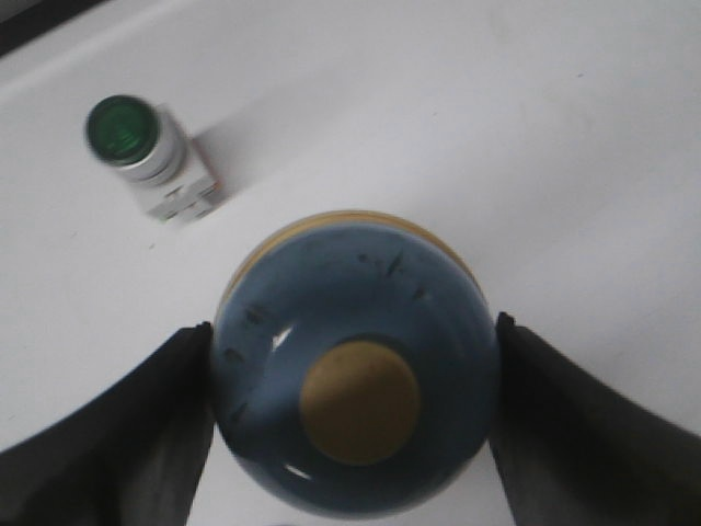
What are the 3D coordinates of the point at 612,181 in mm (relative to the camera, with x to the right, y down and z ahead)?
(129, -28, 268)

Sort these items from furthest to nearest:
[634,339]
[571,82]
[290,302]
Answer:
[571,82], [634,339], [290,302]

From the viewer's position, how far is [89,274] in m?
0.255

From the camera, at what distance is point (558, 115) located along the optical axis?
0.899ft

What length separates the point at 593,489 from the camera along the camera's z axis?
0.077 meters

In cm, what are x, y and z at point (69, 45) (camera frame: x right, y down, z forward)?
(-14.3, -9.8, 27.5)

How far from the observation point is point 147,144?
0.186 meters

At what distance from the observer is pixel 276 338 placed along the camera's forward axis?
92 mm

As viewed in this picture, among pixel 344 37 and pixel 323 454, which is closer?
pixel 323 454

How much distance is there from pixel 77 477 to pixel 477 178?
230mm

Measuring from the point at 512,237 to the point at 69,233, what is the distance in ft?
0.697

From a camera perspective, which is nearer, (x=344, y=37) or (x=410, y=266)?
(x=410, y=266)

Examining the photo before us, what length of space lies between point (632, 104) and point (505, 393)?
22.6cm

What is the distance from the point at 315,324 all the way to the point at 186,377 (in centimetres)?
2.8

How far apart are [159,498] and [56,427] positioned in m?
0.023

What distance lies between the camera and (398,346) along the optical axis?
92 mm

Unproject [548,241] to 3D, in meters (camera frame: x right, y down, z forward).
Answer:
(0.095, 0.001, 0.261)

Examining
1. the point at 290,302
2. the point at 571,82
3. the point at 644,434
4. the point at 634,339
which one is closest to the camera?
the point at 644,434

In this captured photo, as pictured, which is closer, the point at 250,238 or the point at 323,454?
the point at 323,454

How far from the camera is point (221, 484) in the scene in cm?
23.9

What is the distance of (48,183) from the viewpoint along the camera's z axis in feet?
0.862

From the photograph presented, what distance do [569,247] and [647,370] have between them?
6.6 centimetres

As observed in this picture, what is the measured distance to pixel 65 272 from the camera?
0.255m
